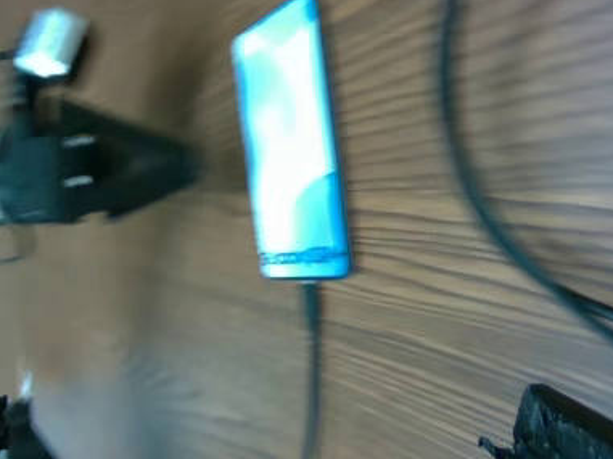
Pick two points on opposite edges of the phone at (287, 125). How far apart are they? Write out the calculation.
Physical size ≈ 15.6 cm
Opposite edges: (272, 12), (308, 279)
Apparent size = √((308 - 272)² + (279 - 12)²) = 269 px
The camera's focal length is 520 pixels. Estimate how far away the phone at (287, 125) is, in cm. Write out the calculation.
Depth = focal length · physical size / apparent size = 520 · 15.6 / 269 = 30.2 cm
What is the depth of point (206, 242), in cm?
40.3
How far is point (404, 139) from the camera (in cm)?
24.9
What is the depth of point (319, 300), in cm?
30.7
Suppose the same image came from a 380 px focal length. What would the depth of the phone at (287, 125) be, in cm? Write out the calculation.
Depth = focal length · physical size / apparent size = 380 · 15.6 / 269 = 22.0 cm
